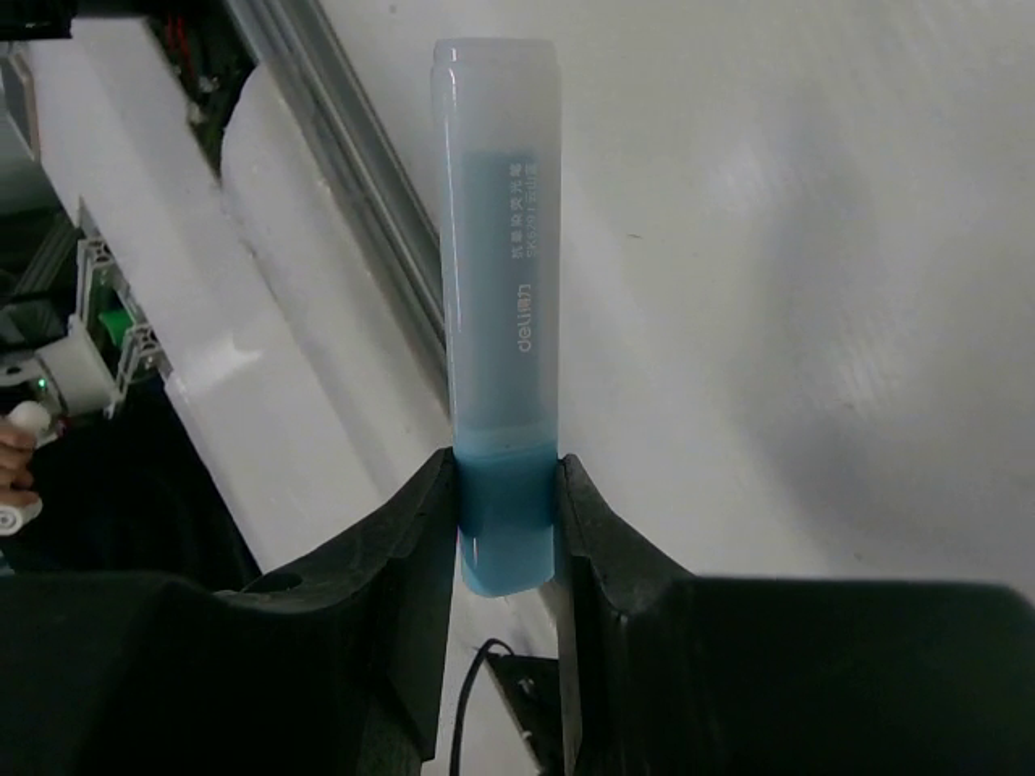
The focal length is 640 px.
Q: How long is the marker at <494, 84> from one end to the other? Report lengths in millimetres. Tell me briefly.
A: 113 mm or so.
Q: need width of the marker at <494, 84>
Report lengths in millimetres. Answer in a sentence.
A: My estimate is 22 mm.
